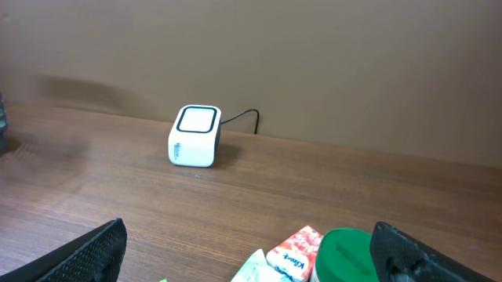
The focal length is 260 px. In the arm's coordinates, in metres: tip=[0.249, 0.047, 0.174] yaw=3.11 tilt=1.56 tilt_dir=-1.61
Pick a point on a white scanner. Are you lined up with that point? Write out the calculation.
White scanner: at (194, 135)
Going straight down, the gripper lands: below the picture
Gap right in the picture ≈ -0.096 m
Gap up in the picture ≈ 0.362 m
Picture right, in the arm's axes = (cos(yaw), sin(yaw)) = (cos(3.11), sin(3.11)) = (-1.000, 0.032)
Picture up, in the arm's axes = (-sin(yaw), cos(yaw)) = (-0.032, -1.000)
Move = gap right * picture right + gap up * picture up = -0.096 * (-1.000, 0.032) + 0.362 * (-0.032, -1.000) = (0.084, -0.365) m
Target = tip + move = (0.249, 0.047) + (0.084, -0.365) = (0.333, -0.318) m
Distance to move = sqrt(0.084^2 + (-0.365)^2) = 0.375 m
Lined up (within 0.02 m)? 0.375 >= 0.02, so no
